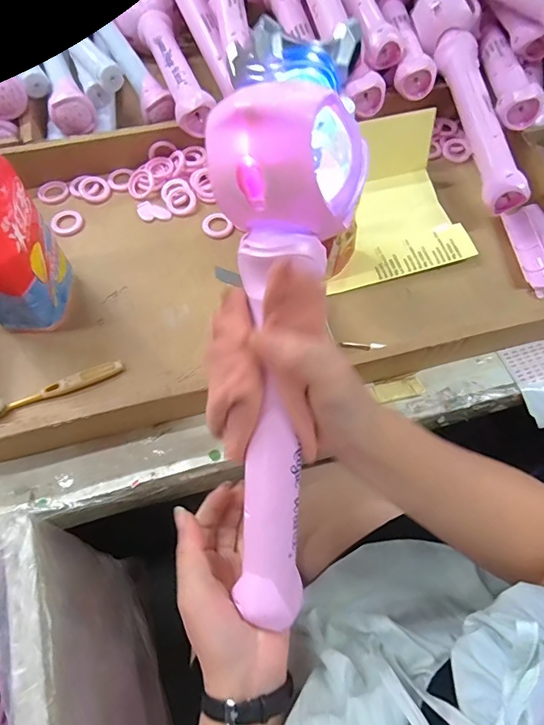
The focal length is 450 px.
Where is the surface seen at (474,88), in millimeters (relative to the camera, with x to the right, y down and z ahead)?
(250, -339, 552)

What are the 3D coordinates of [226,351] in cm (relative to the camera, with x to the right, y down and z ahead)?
(-2.6, -0.7, 25.6)

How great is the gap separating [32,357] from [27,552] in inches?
7.90

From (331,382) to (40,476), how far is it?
30.3cm

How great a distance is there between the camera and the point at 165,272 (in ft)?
1.673

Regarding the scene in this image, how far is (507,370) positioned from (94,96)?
23.93 inches

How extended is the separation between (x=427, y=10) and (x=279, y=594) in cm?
70.6

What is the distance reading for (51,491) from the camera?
15.99 inches

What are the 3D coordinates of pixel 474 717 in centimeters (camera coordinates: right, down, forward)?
(10.0, 17.5, 22.0)

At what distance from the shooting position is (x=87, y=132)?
0.583 metres

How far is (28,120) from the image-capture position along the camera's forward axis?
560 millimetres

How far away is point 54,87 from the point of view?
56.7 cm

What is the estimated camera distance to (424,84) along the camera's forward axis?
56.4 centimetres

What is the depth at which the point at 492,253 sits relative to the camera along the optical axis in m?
0.521

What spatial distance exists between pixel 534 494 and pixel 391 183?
41.1 centimetres

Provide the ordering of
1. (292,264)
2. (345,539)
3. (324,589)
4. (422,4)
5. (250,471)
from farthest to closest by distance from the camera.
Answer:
1. (422,4)
2. (345,539)
3. (324,589)
4. (250,471)
5. (292,264)

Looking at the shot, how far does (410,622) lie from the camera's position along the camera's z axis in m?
0.352

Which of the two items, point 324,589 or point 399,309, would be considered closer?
point 324,589

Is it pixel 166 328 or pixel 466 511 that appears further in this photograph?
pixel 166 328

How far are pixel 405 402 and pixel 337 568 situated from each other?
6.79 inches

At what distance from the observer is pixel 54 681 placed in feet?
1.045

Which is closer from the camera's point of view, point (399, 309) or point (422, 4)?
point (399, 309)

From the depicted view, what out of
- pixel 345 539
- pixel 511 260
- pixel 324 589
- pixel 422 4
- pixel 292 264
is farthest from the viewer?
pixel 422 4
